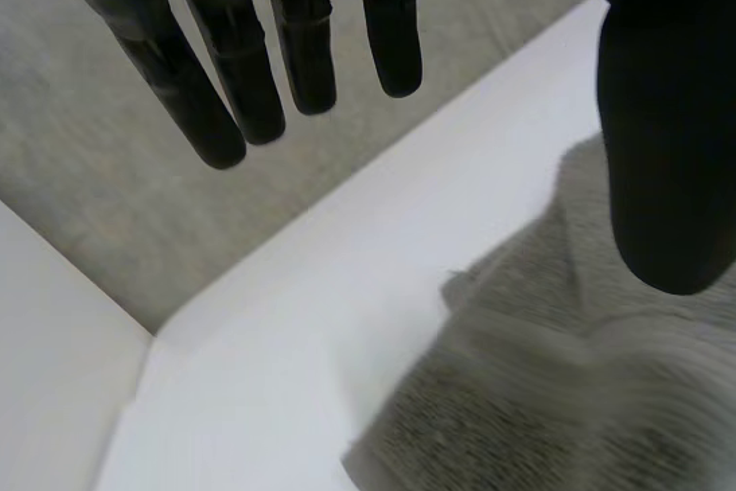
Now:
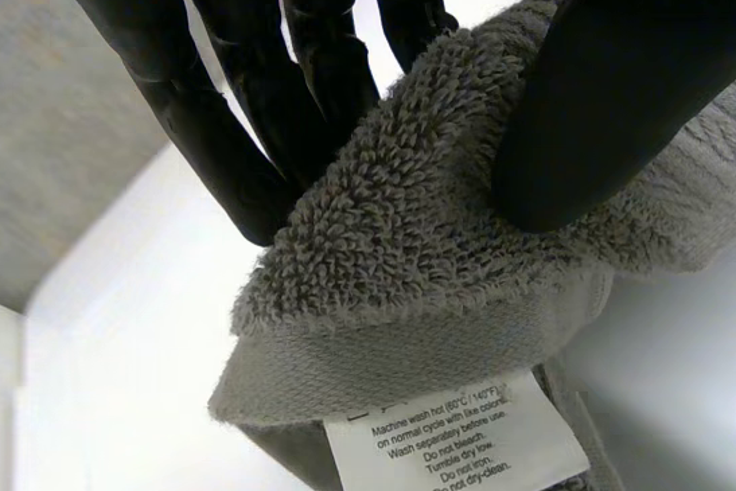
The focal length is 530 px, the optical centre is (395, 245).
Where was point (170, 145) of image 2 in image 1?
[317, 204]
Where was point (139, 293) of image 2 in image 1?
[254, 337]
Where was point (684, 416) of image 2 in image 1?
out of view
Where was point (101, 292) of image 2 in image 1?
[222, 329]
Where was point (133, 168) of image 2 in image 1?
[280, 220]
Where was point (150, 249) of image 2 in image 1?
[274, 296]
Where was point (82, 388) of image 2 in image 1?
[179, 418]
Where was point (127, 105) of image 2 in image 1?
[288, 161]
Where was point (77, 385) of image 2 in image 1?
[176, 414]
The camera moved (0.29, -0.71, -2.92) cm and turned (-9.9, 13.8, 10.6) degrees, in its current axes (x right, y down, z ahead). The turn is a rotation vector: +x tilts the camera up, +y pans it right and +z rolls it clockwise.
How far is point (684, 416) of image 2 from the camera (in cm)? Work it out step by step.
In image 1: out of view, so can't triangulate
Estimated depth: about 15.7 cm
